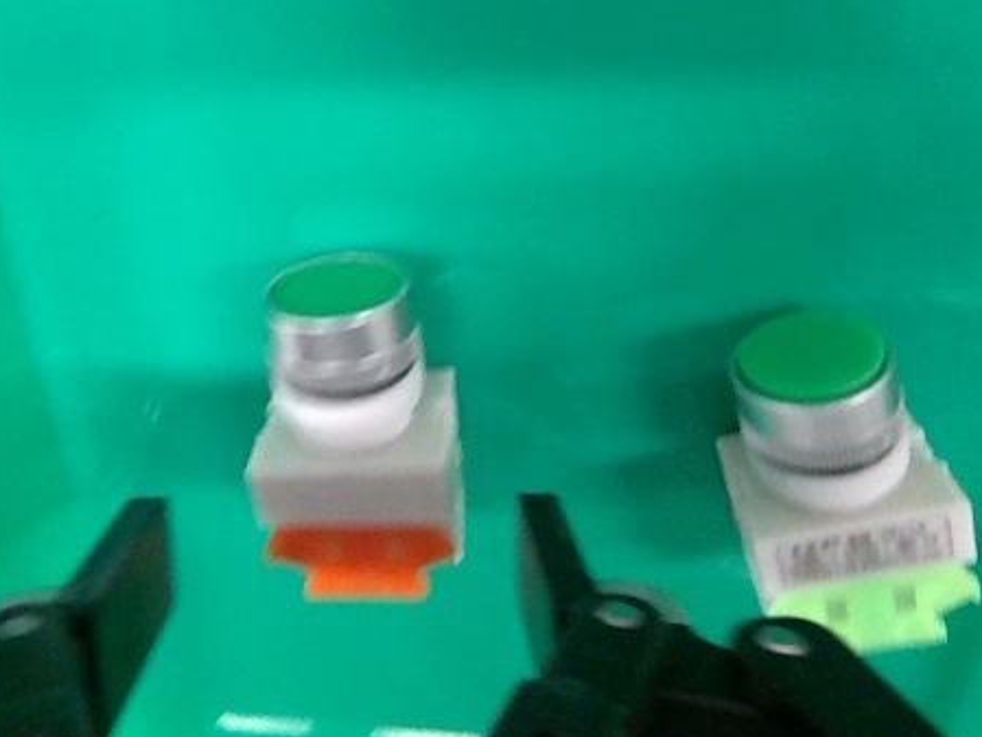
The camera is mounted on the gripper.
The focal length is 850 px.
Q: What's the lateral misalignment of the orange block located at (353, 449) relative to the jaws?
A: Right 0.2 cm.
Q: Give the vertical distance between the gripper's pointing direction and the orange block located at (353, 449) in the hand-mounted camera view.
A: Up 2.6 cm.
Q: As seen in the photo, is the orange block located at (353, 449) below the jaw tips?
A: No.
